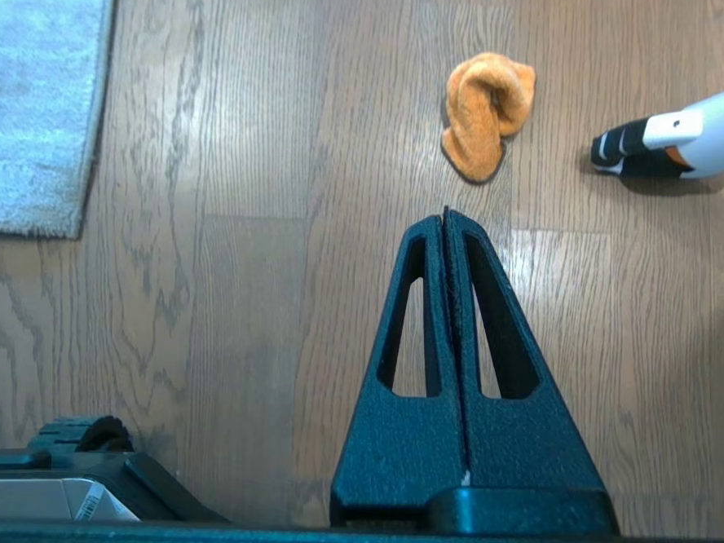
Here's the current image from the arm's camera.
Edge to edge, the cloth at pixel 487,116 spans 9.9 centimeters.
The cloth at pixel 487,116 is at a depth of 62.0 centimeters.
